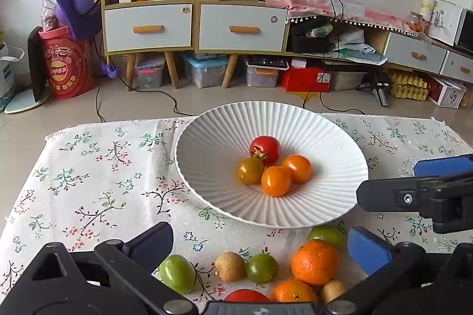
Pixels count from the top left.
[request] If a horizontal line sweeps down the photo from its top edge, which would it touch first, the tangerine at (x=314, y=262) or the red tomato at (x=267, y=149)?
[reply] the red tomato
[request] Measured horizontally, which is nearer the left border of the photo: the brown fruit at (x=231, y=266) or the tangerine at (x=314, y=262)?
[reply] the brown fruit
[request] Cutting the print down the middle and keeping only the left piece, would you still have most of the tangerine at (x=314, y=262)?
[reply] no
